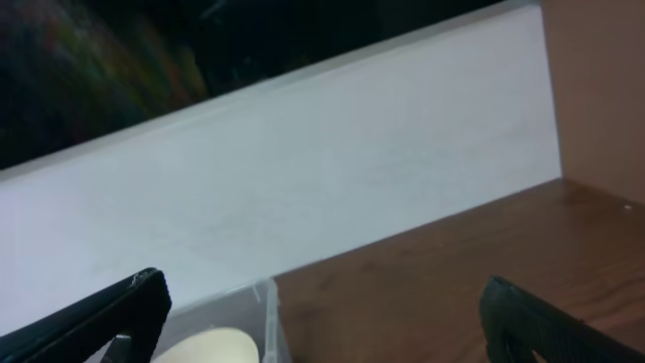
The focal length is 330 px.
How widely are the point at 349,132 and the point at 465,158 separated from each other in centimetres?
25.2

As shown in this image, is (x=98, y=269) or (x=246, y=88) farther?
(x=98, y=269)

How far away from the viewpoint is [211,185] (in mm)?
614

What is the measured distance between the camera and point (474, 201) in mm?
700

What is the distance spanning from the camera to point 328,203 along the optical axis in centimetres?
65.5

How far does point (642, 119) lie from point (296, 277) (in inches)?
25.48

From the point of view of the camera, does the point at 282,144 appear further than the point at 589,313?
Yes

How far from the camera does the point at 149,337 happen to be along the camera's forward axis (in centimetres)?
8.9

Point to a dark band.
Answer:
[122, 71]

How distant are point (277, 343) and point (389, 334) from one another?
0.665ft

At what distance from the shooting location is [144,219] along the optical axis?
2.030 ft

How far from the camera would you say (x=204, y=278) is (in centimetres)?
66.8

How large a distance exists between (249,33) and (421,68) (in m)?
0.321

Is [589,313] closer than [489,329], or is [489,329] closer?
[489,329]

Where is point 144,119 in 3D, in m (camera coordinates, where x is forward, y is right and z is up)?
(0.599, -0.322, 0.112)

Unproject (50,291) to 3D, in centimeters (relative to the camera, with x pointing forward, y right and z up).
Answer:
(64.7, -53.7, -22.3)

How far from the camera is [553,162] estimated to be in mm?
695

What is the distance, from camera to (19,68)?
55.7 centimetres
